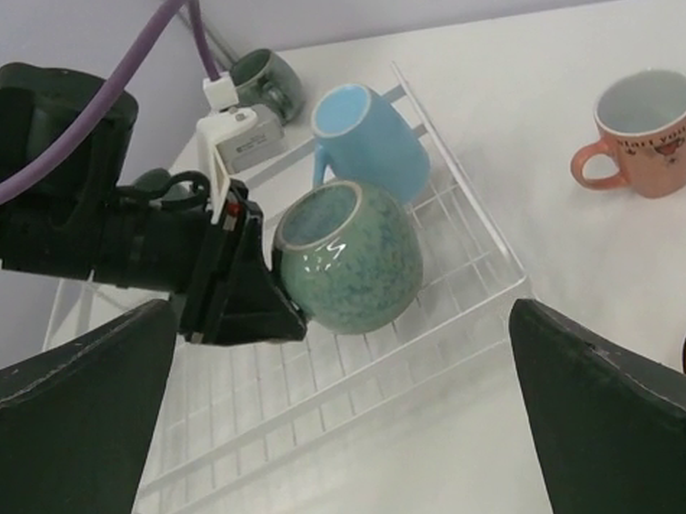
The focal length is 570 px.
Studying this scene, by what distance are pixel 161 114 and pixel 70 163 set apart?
2.274 ft

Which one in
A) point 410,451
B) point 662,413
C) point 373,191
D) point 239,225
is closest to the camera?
point 662,413

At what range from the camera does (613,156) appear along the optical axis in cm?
42.2

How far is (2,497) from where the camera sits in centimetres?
7.8

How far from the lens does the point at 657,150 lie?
392mm

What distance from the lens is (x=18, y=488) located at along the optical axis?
82 millimetres

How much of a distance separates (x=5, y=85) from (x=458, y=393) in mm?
360

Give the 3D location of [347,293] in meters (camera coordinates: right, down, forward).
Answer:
(0.003, 0.024, 0.377)

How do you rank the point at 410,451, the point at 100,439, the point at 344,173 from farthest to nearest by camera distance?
the point at 344,173 → the point at 410,451 → the point at 100,439

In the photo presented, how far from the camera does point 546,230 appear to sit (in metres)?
0.48

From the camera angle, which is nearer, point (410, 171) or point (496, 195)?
point (410, 171)

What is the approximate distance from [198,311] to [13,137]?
14.2 cm

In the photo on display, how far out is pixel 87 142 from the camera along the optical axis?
30.0 centimetres

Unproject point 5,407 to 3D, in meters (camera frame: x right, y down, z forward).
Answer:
(-0.047, 0.021, 0.080)

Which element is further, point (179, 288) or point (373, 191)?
point (373, 191)

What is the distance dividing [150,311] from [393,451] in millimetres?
348

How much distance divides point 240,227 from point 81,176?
0.10 metres

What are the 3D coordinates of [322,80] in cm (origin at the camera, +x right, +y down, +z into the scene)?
(-2.9, -25.8, 81.6)

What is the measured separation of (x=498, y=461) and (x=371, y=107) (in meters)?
0.28

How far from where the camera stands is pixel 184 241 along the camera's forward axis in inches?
13.70

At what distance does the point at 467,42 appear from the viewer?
692mm

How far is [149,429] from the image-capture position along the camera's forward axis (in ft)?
0.44

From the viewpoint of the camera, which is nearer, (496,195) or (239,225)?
(239,225)
